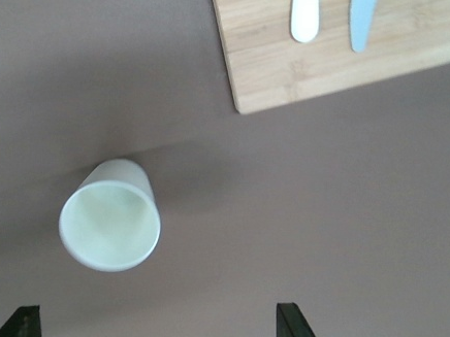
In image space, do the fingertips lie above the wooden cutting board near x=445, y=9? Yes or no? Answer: No.
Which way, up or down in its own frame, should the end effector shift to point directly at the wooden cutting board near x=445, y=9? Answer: Up.
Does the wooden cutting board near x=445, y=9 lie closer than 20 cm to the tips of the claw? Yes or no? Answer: No.
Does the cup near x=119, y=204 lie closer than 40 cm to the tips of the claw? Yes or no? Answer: Yes.
